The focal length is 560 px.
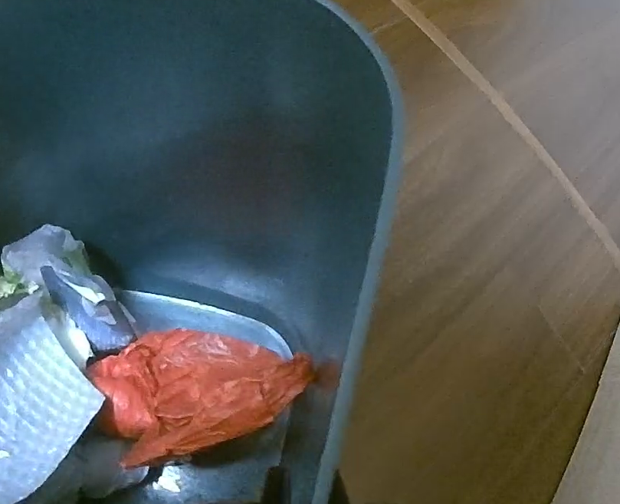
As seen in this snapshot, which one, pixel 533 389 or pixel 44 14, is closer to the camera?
pixel 44 14

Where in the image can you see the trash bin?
(376, 253)

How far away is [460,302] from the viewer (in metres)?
0.47

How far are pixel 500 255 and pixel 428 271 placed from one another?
0.09m

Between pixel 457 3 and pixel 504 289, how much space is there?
0.40 metres

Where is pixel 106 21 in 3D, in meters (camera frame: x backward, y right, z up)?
(-0.150, -0.060, 0.070)

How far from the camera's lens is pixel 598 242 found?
21.91 inches

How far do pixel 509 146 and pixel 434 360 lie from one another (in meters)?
0.27

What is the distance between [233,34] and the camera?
0.493 ft

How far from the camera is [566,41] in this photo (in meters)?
0.71

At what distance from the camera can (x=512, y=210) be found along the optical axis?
531 mm

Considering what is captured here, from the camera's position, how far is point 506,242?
51.3 cm

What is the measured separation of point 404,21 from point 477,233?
279mm

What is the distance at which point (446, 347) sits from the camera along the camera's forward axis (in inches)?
17.63

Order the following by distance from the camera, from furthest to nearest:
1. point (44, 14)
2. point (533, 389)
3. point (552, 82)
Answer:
1. point (552, 82)
2. point (533, 389)
3. point (44, 14)

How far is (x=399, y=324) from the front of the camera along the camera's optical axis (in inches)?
17.48

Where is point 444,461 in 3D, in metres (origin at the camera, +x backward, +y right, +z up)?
(-0.405, 0.106, -0.161)
